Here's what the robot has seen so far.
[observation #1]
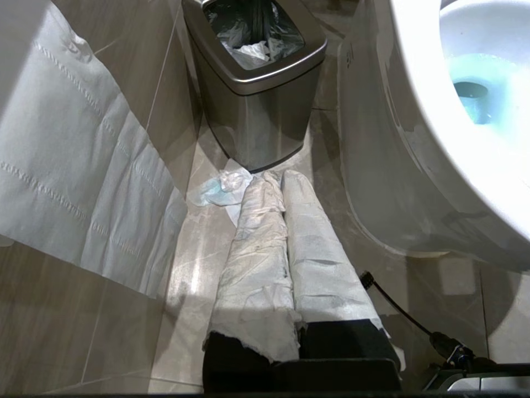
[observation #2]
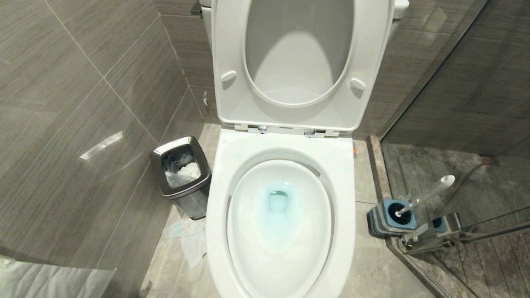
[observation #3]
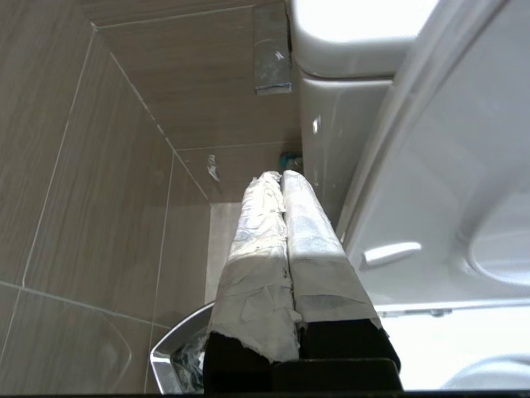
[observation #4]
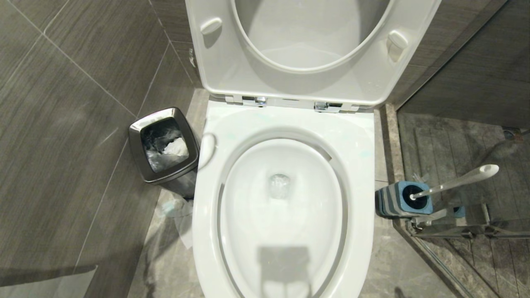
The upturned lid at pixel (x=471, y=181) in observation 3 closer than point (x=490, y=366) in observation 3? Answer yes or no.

Yes.

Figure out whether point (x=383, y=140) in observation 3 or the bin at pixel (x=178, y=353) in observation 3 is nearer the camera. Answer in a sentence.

Point (x=383, y=140) in observation 3 is nearer.

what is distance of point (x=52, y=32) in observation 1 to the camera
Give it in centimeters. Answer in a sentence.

The depth is 14.8 cm.

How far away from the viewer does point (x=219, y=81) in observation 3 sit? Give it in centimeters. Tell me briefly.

Maybe 57.1 cm.

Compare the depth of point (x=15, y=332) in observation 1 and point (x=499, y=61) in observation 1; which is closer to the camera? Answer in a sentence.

The nearer one is point (x=15, y=332) in observation 1.

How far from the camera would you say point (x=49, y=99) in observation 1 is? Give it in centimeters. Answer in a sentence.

The camera is 15.0 cm from point (x=49, y=99) in observation 1.

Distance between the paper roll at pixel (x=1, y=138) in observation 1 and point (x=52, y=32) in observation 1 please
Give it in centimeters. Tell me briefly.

Just about 5.2 cm.

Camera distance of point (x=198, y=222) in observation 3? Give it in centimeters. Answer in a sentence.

I'd say 88.7 cm.

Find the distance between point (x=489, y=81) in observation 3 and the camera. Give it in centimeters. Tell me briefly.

Around 16.5 cm.

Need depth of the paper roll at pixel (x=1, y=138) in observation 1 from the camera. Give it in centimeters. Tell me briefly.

Looks like 13.1 cm.

